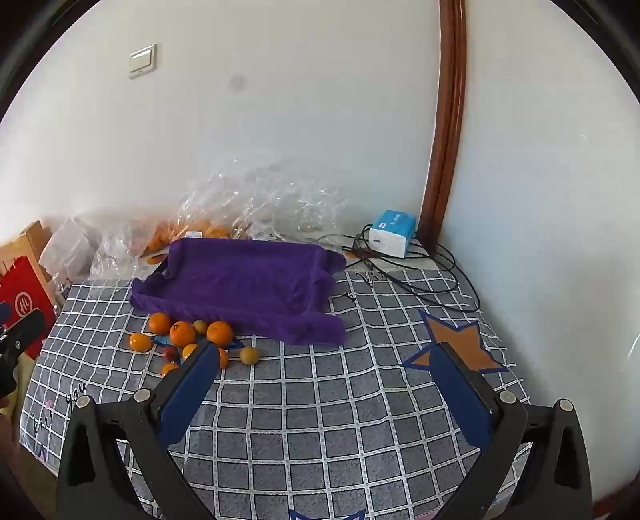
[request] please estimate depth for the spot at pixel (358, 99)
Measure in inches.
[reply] 19.3 inches
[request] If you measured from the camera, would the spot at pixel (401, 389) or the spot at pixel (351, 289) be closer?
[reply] The spot at pixel (401, 389)
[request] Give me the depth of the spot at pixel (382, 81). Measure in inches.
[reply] 18.2 inches
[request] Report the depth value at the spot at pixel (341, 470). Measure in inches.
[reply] 8.2 inches
